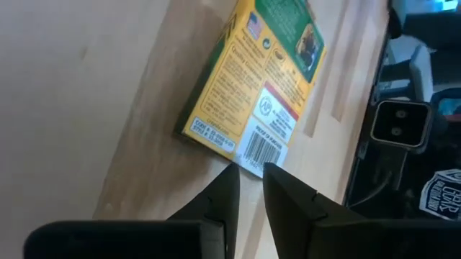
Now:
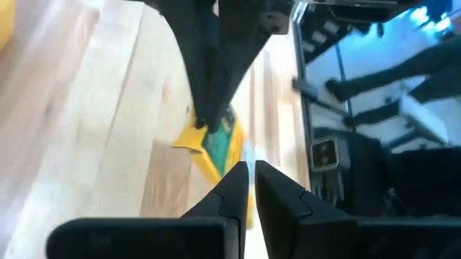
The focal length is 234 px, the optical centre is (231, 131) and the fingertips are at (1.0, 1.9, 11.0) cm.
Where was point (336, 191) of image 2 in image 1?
[391, 175]
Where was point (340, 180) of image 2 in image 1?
[405, 164]
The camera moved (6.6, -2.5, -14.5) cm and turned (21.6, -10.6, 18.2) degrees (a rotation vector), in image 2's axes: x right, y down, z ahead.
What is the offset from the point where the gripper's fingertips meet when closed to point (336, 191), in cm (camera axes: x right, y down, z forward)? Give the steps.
Match in image 1: (391, 175)
Lens distortion: small
Without the rotation = (391, 175) rotated by (-21.6, 10.6, -18.2) degrees = (516, 213)
Shift in x = 516 - 336 = 180 px
Pixels from centre = 516 - 231 = 285 px
Depth = (focal length × move right - pixels from centre × move ahead) / shift = (234 × 6.6 - 285 × (-14.5)) / 180 = (1544.4 - (-4132.5)) / 180 = 5676.9 / 180 = 31.5 cm
Right of the camera = (x - centre x) × depth / focal length = (336 - 231) × 31.5 / 234 = 14.1 cm
Down from the camera = (y - centre y) × depth / focal length = (191 - 131) × 31.5 / 234 = 8.1 cm
Offset = (right, down, depth) - fingertips = (14.1, 8.1, 31.5) - (1.0, 1.9, 11.0) = (13.1, 6.2, 20.5) cm
Would closing now pinch that exact spot? no
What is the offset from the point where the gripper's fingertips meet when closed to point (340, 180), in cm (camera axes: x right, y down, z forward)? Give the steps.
Match in image 1: (405, 164)
Lens distortion: small
Without the rotation = (405, 164) rotated by (-21.6, 10.6, -18.2) degrees = (525, 193)
Shift in x = 525 - 340 = 185 px
Pixels from centre = 525 - 231 = 294 px
Depth = (focal length × move right - pixels from centre × move ahead) / shift = (234 × 6.6 - 294 × (-14.5)) / 185 = (1544.4 - (-4263)) / 185 = 5807.4 / 185 = 31.4 cm
Right of the camera = (x - centre x) × depth / focal length = (340 - 231) × 31.4 / 234 = 14.6 cm
Down from the camera = (y - centre y) × depth / focal length = (180 - 131) × 31.4 / 234 = 6.6 cm
Offset = (right, down, depth) - fingertips = (14.6, 6.6, 31.4) - (1.0, 1.9, 11.0) = (13.6, 4.7, 20.4) cm
Would closing now pinch that exact spot? no
